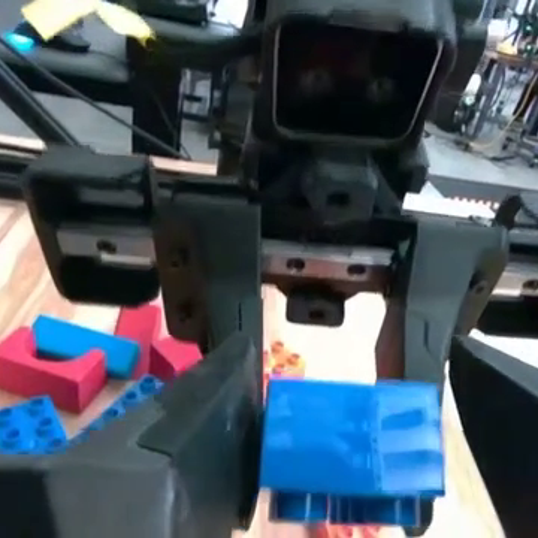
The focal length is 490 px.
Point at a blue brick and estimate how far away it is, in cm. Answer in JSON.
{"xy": [67, 341], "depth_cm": 32.2}
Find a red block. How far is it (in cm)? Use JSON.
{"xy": [27, 375], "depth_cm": 29.3}
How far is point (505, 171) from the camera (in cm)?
430.0
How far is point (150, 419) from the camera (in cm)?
6.7
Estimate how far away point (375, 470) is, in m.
0.08
